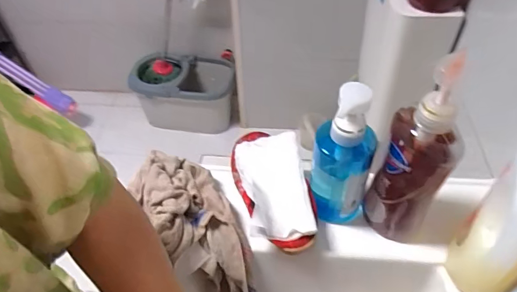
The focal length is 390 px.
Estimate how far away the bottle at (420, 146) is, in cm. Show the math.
Opposite edges: (461, 50), (393, 241)
Physical span ≈ 21.4 cm
Span in the image = sqrt((461 - 393)^2 + (241 - 50)^2) = 203 px
Distance = focal length * physical span / span in the image = 390 * 21.4 / 203 = 41.1 cm
